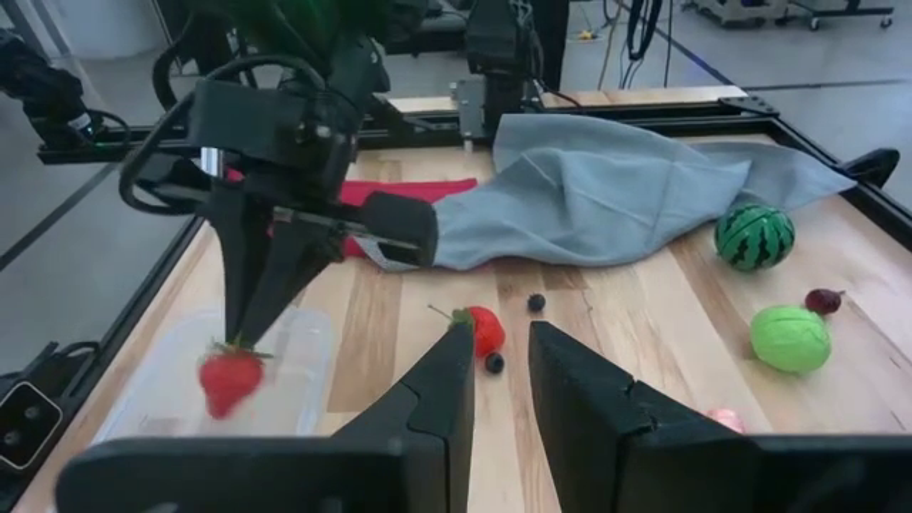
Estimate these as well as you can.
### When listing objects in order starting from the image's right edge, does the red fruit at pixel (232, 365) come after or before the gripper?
After

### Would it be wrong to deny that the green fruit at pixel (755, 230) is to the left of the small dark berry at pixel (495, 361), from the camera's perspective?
No

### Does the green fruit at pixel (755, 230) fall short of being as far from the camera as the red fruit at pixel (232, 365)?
No

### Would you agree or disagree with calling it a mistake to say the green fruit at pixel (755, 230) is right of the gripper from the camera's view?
Disagree

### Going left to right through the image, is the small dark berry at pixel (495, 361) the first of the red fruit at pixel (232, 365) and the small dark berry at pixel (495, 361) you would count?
No

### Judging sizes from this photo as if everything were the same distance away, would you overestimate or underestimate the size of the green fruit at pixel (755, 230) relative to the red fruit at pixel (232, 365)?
Underestimate

